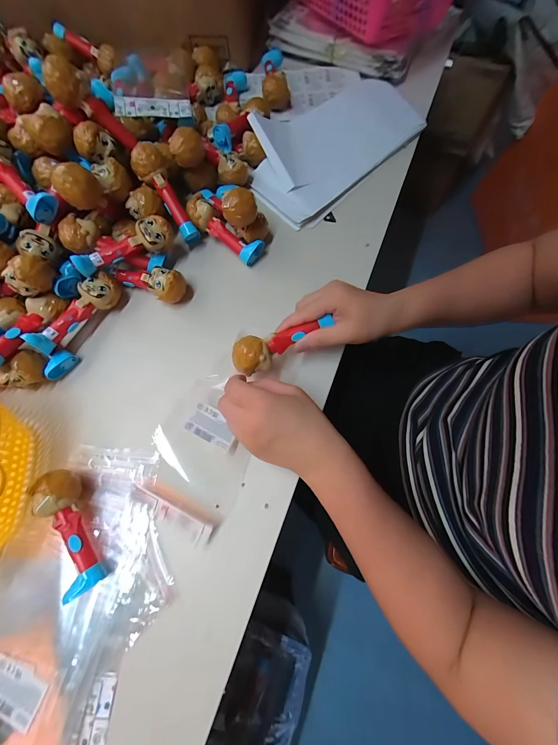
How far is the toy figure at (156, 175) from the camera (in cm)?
38.6
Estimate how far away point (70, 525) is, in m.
0.274
